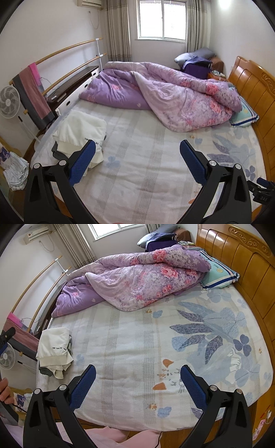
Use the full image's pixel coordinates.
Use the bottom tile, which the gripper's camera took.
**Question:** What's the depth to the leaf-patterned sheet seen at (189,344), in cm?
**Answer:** Approximately 48.7 centimetres.

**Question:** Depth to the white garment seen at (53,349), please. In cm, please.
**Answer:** Approximately 53.1 centimetres.

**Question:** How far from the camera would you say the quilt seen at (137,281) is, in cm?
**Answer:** Approximately 66.2 centimetres.

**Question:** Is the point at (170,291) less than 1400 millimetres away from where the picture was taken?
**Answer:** Yes.

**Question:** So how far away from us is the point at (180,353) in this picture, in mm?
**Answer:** Approximately 477 millimetres.

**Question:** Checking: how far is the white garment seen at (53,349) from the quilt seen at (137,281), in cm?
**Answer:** Approximately 73.3 centimetres.

